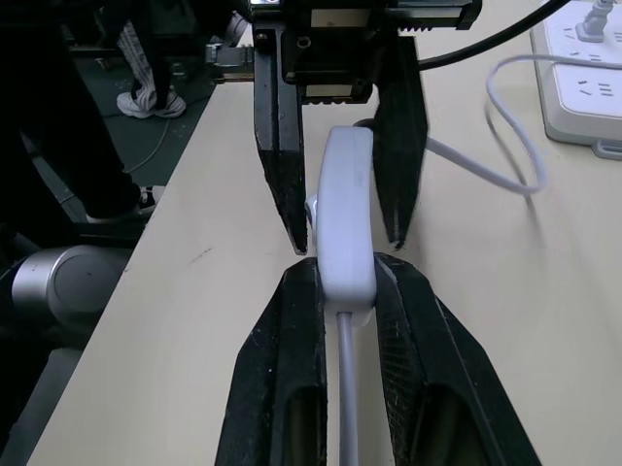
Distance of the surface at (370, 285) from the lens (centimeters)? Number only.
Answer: 8
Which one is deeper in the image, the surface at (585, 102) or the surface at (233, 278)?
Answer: surface at (585, 102)
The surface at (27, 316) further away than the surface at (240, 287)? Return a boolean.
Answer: true
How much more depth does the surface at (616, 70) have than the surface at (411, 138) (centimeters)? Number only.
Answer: 17
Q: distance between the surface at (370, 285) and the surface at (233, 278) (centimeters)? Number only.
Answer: 15
